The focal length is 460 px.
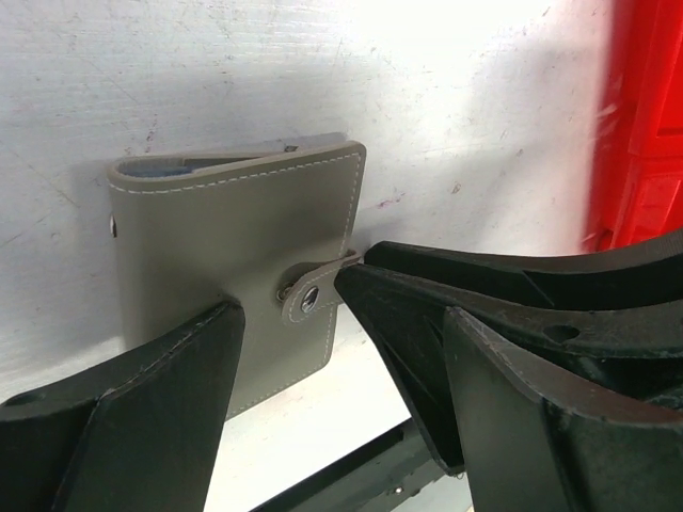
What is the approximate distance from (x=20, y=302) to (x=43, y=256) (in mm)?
15

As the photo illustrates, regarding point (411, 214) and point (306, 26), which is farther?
point (411, 214)

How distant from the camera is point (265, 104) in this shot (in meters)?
0.13

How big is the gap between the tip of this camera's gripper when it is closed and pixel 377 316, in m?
0.02

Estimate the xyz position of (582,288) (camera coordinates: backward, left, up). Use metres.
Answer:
(-0.160, -0.085, -0.012)

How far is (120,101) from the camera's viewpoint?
110 millimetres

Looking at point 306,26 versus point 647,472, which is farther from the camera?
point 306,26

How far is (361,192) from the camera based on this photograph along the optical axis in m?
0.17

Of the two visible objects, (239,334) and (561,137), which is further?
(561,137)

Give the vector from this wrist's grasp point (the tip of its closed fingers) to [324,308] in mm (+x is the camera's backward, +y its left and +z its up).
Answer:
(-35, 6, -2)

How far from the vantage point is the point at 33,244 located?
116 mm

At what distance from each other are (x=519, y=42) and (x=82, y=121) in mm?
158

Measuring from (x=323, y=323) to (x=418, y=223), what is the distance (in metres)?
0.06

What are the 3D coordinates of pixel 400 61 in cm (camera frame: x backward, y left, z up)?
(-15.2, -2.0, 6.4)

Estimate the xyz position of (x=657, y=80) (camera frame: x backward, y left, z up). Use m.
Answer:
(-0.204, -0.144, 0.080)

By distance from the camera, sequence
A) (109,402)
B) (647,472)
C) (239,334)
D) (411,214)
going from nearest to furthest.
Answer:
(647,472), (109,402), (239,334), (411,214)

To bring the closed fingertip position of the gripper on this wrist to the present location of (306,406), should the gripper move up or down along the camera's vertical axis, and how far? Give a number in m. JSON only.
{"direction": "down", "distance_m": 0.060}

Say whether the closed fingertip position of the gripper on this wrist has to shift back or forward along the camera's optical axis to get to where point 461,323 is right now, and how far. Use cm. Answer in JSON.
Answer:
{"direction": "back", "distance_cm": 2.7}

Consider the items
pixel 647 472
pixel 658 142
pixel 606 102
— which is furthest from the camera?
pixel 606 102

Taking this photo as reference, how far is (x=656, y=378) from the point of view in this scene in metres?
0.11

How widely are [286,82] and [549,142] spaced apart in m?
0.16

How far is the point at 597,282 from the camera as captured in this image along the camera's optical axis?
6.17 inches

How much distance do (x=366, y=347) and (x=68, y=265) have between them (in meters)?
0.15

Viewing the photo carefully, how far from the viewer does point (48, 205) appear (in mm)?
113

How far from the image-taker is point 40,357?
0.14 meters

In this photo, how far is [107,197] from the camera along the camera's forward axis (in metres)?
0.12

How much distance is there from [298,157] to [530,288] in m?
0.10
